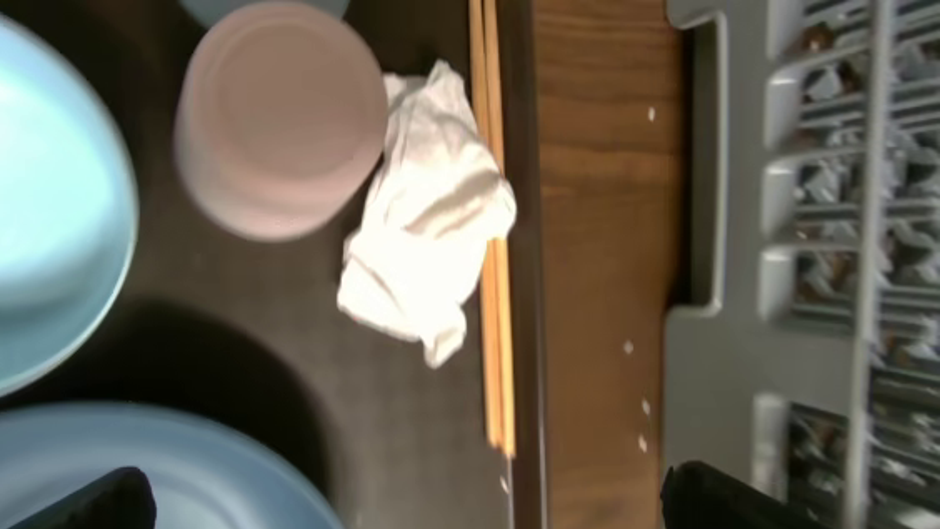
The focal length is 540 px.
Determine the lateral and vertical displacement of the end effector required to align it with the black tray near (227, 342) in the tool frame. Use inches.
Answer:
3 inches to the left / 2 inches down
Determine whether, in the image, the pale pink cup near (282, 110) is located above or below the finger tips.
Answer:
above
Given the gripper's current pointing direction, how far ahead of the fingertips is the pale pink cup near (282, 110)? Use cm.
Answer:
roughly 9 centimeters
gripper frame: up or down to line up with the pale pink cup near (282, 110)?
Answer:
up
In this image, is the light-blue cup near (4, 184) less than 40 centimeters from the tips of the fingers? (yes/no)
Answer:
yes
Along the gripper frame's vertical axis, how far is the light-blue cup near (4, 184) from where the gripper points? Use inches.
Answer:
1 inch up
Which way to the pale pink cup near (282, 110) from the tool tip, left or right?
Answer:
left
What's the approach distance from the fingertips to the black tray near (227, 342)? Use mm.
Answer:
roughly 130 millimeters
